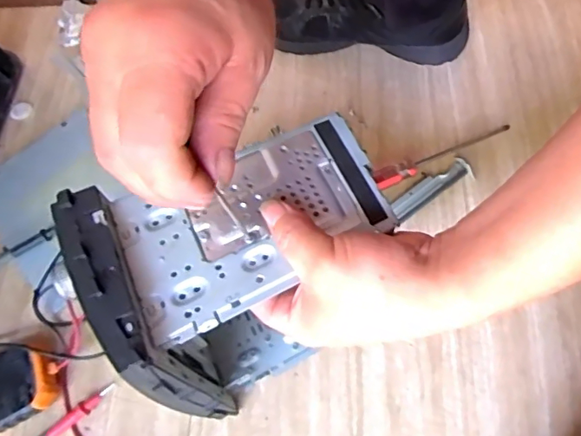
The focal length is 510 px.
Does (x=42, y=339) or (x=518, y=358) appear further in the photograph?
(x=42, y=339)

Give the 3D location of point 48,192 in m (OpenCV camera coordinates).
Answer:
(-0.228, -0.029, 0.563)

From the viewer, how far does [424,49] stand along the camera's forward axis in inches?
21.07

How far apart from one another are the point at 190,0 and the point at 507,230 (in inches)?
6.85

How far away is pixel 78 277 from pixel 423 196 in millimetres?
311

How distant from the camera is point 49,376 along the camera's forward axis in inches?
19.48

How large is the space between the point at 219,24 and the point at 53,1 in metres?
0.60

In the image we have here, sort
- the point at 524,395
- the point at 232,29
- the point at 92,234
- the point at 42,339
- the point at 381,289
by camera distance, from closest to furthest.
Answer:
the point at 232,29
the point at 381,289
the point at 92,234
the point at 524,395
the point at 42,339

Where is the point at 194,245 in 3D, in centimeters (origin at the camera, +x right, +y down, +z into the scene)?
(-5.2, 1.4, 32.0)

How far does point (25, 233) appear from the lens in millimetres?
560

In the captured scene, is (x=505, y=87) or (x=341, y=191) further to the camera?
(x=505, y=87)

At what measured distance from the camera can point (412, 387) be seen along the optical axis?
447 mm

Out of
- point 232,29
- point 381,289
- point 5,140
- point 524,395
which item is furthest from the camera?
point 5,140

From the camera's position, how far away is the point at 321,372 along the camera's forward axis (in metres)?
0.47

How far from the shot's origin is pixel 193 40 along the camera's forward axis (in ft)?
0.65

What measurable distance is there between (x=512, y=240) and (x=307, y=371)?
0.28m

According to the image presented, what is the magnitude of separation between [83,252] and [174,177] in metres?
0.12

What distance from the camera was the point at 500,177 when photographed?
487mm

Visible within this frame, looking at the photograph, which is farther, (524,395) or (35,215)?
(35,215)

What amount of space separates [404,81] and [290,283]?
13.70 inches

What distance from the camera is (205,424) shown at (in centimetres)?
47.1

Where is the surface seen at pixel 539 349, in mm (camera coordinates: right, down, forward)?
(224, 119, 432)

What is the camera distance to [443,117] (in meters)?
0.53
